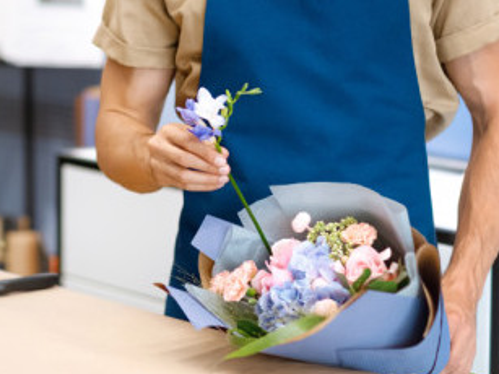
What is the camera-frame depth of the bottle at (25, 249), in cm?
429.3
